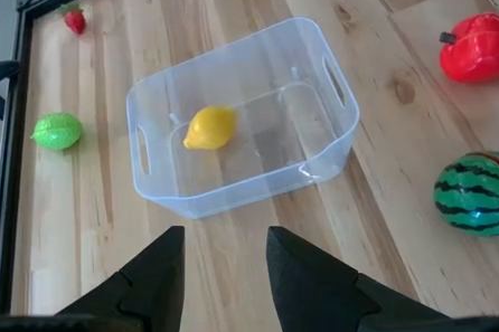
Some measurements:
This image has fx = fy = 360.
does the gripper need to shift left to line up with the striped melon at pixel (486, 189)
Nope.
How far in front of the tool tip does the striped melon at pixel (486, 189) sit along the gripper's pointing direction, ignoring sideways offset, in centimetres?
13.5 centimetres.
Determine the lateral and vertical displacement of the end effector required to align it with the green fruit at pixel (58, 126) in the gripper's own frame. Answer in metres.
Left 0.187 metres; down 0.033 metres.
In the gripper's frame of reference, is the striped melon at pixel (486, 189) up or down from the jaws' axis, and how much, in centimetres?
Down 3.4 centimetres.
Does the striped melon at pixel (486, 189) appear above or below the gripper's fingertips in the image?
Above.
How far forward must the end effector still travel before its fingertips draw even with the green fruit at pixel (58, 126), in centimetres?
34.9 centimetres.
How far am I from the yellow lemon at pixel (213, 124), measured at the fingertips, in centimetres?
27.9 centimetres.
